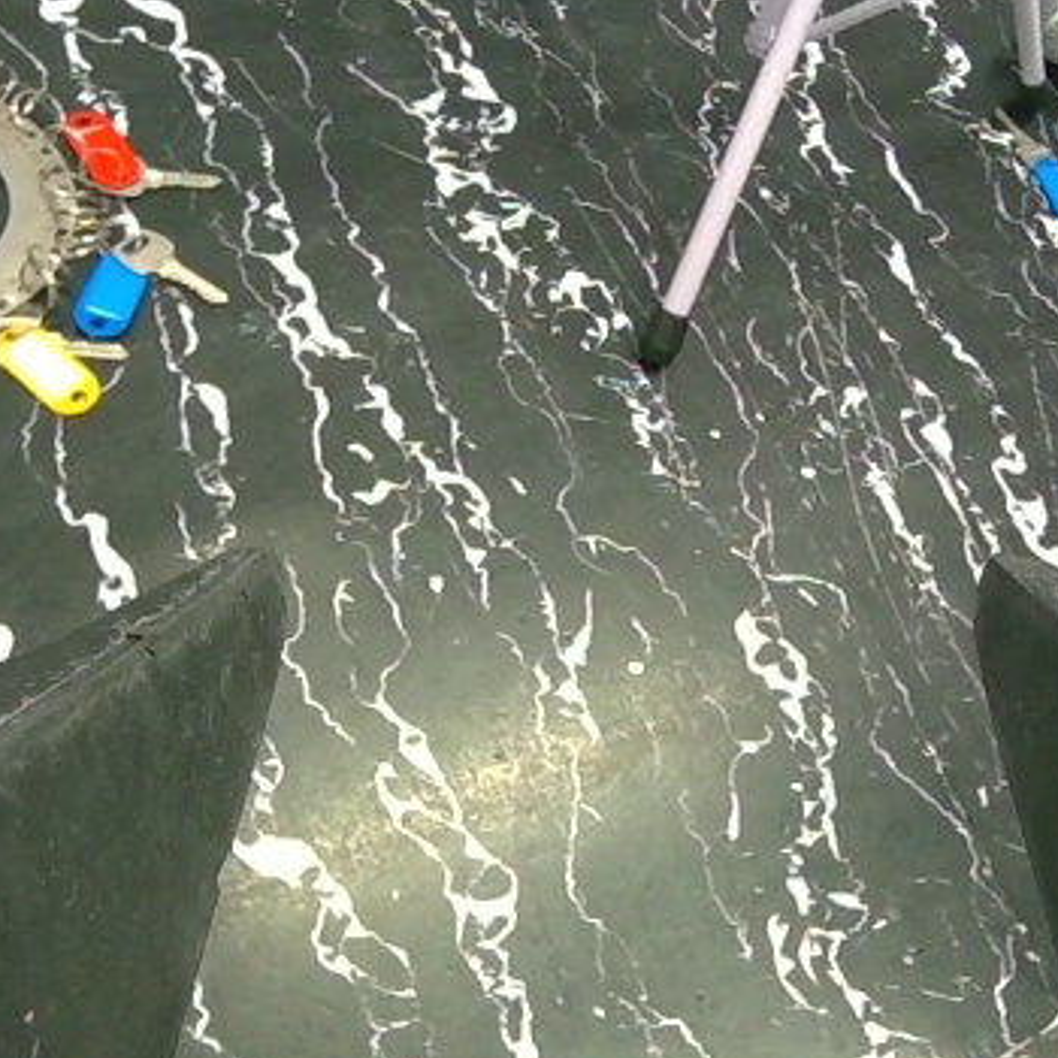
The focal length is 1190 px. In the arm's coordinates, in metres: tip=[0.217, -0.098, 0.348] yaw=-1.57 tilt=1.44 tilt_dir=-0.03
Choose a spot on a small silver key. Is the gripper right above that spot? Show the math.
Small silver key: at (152, 252)
Going straight down, the gripper lands at: (368, 964)
Gap right in the picture ≈ -0.134 m
Gap up in the picture ≈ 0.287 m
Picture right, in the arm's axes = (cos(yaw), sin(yaw)) = (cos(-1.57), sin(-1.57)) = (0.001, -1.000)
Picture up, in the arm's axes = (-sin(yaw), cos(yaw)) = (1.000, 0.001)
Move = gap right * picture right + gap up * picture up = -0.134 * (0.001, -1.000) + 0.287 * (1.000, 0.001) = (0.287, 0.134) m
Target = tip + move = (0.217, -0.098) + (0.287, 0.134) = (0.504, 0.036) m
Distance to move = sqrt(0.287^2 + 0.134^2) = 0.317 m
Lined up (within 0.02 m)? 0.317 >= 0.02, so no
